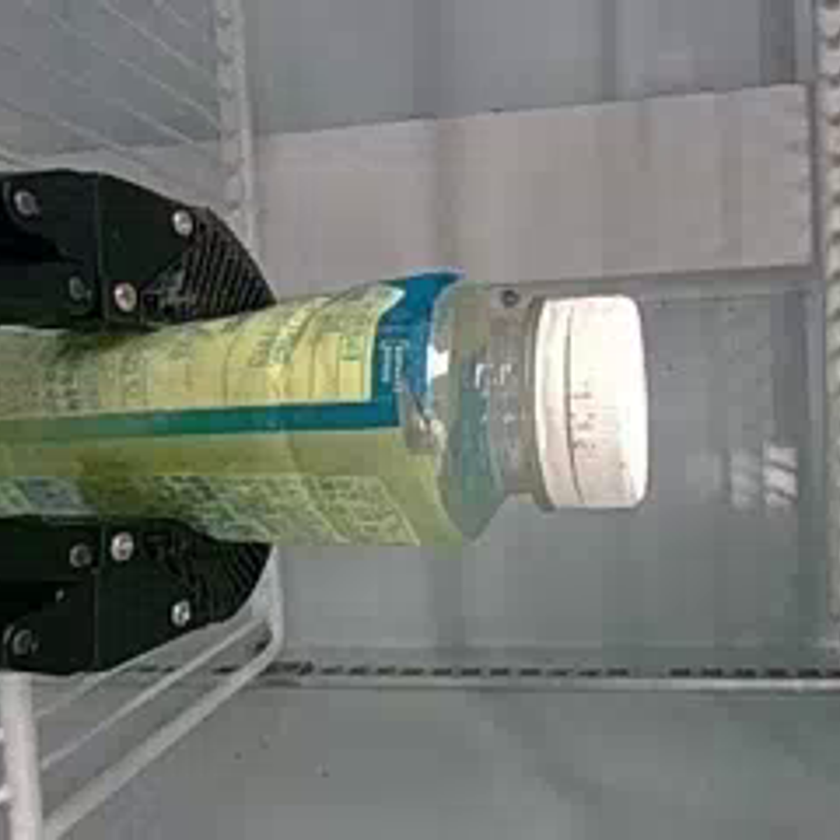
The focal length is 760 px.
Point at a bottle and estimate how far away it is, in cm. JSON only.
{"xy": [320, 421], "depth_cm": 14.2}
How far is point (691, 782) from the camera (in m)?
0.264
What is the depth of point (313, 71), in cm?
38.8
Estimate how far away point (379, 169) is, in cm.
37.7
